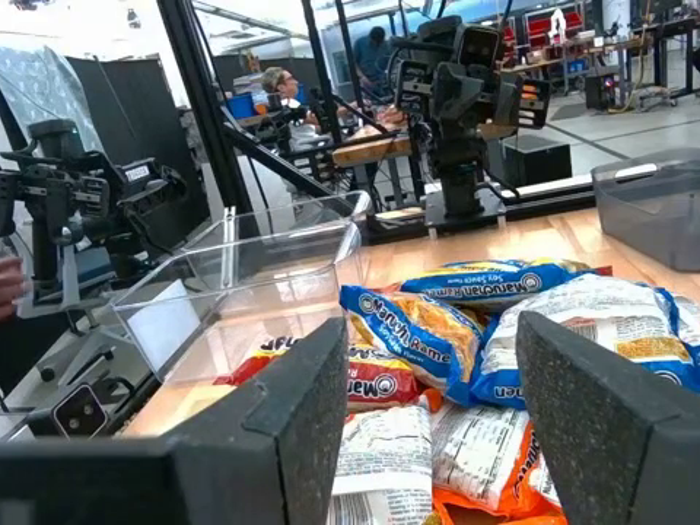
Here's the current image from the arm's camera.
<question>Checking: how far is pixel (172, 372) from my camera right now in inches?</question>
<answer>20.1</answer>
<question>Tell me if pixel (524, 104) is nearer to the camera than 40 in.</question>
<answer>yes</answer>
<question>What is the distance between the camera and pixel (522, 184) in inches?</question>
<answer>100.2</answer>
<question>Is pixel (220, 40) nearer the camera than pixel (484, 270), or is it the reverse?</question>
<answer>pixel (484, 270)</answer>
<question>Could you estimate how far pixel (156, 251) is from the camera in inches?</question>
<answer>36.2</answer>
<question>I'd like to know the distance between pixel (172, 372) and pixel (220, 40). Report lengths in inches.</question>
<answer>193.9</answer>
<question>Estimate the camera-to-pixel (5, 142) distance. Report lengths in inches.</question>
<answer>89.9</answer>
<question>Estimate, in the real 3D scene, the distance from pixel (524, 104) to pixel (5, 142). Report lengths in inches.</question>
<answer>99.3</answer>
